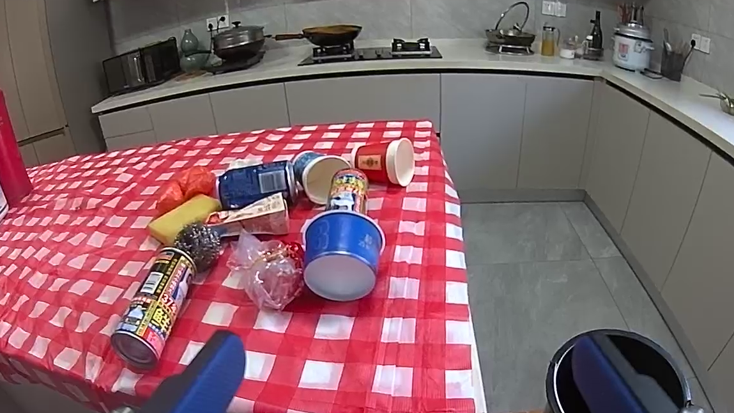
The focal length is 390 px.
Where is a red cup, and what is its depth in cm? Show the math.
Position in the image: (386, 162)
Endpoints: (382, 141), (382, 183)
Size in pixels = 183 - 141 = 42 px
True size ~ 6.0 cm
Depth = focal length * true size / size in pixels = 390 * 6.0 / 42 = 55.7 cm
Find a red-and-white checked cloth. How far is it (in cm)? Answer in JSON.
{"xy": [372, 390], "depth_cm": 29.1}
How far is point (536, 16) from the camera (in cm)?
209.4
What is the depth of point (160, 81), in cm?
193.3
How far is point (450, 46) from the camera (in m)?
2.05
